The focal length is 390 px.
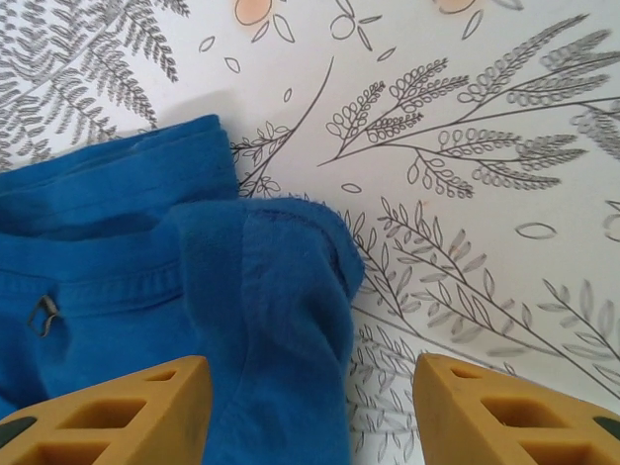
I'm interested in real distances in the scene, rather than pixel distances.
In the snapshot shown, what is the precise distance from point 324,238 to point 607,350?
0.07 meters

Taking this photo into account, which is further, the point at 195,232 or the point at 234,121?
the point at 234,121

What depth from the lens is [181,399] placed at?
7.5cm

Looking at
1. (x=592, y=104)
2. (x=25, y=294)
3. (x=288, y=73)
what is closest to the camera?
(x=592, y=104)

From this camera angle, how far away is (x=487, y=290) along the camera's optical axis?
3.89 inches

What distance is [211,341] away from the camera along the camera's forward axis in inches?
4.01

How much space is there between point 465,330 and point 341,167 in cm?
5.5

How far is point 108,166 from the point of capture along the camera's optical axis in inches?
5.18

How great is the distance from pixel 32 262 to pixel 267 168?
3.71 inches

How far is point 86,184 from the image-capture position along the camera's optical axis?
13.6 centimetres

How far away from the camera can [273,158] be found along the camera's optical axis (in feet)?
0.39

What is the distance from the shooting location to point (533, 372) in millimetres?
97

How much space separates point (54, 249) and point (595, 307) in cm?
16.3

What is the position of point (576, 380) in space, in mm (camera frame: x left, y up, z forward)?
(-64, -36, 93)

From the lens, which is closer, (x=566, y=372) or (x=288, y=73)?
(x=566, y=372)

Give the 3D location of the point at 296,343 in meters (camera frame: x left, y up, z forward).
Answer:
(0.003, -0.027, 0.096)

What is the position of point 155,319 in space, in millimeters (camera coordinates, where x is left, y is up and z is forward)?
(50, -28, 125)

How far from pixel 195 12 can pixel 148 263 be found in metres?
0.08

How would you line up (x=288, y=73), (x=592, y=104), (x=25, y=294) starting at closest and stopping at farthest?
(x=592, y=104) < (x=288, y=73) < (x=25, y=294)

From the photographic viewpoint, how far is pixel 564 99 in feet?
0.29

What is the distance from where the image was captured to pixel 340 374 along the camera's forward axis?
100mm

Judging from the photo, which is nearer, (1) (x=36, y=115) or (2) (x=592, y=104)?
(2) (x=592, y=104)

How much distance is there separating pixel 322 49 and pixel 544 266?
0.267ft
